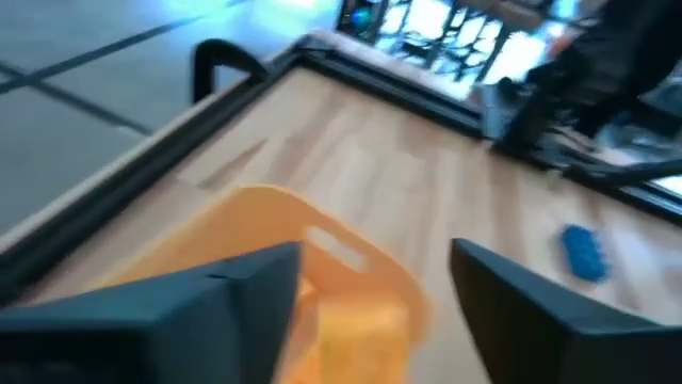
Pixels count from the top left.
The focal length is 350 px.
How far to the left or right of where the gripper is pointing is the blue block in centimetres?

24.8cm right.

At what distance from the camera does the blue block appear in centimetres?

Roughly 36.2cm.

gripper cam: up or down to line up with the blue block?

Down.

